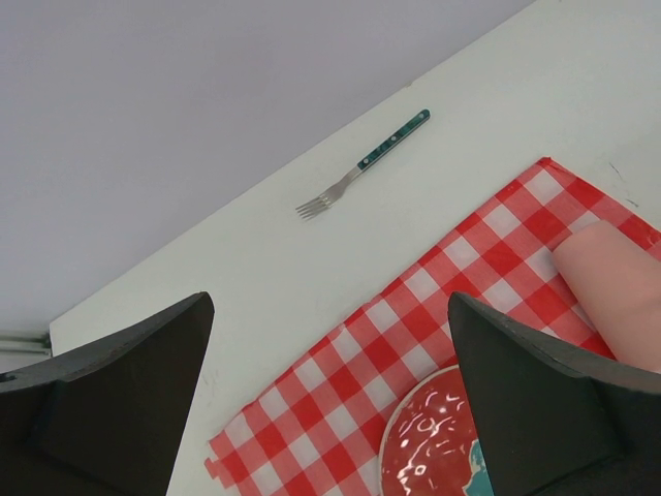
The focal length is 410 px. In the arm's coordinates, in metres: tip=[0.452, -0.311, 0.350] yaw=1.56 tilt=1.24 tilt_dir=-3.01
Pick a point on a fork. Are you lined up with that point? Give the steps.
Fork: at (320, 204)
Going straight down, the gripper lands at: (444, 361)
Gap right in the picture ≈ -0.146 m
Gap up in the picture ≈ 0.210 m
Picture right, in the arm's axes = (cos(yaw), sin(yaw)) = (cos(1.56), sin(1.56)) = (0.011, 1.000)
Picture up, in the arm's axes = (-sin(yaw), cos(yaw)) = (-1.000, 0.011)
Move = gap right * picture right + gap up * picture up = -0.146 * (0.011, 1.000) + 0.210 * (-1.000, 0.011) = (-0.212, -0.144) m
New position = tip + move = (0.452, -0.311) + (-0.212, -0.144) = (0.240, -0.455) m
Length of the move = sqrt((-0.212)^2 + (-0.144)^2) = 0.256 m
Lined up (within 0.02 m)? 0.256 >= 0.02, so no
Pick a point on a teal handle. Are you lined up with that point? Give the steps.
Teal handle: at (405, 131)
Going straight down, the gripper lands at: (444, 361)
Gap right in the picture ≈ -0.024 m
Gap up in the picture ≈ 0.292 m
Picture right, in the arm's axes = (cos(yaw), sin(yaw)) = (cos(1.56), sin(1.56)) = (0.011, 1.000)
Picture up, in the arm's axes = (-sin(yaw), cos(yaw)) = (-1.000, 0.011)
Move = gap right * picture right + gap up * picture up = -0.024 * (0.011, 1.000) + 0.292 * (-1.000, 0.011) = (-0.292, -0.021) m
New position = tip + move = (0.452, -0.311) + (-0.292, -0.021) = (0.160, -0.332) m
Length of the move = sqrt((-0.292)^2 + (-0.021)^2) = 0.293 m
Lined up (within 0.02 m)? 0.293 >= 0.02, so no
